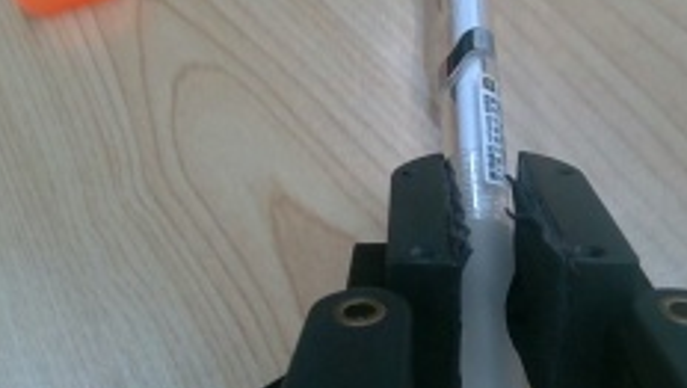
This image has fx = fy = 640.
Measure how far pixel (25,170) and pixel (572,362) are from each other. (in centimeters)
Roughly 12.5 cm.
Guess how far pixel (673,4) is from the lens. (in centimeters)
Roughly 13.4 cm.
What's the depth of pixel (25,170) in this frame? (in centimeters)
Roughly 15.0 cm.
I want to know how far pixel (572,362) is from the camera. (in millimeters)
Roughly 73 mm.
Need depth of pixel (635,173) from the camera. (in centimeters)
Roughly 11.9 cm.
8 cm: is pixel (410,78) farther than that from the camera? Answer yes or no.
Yes.
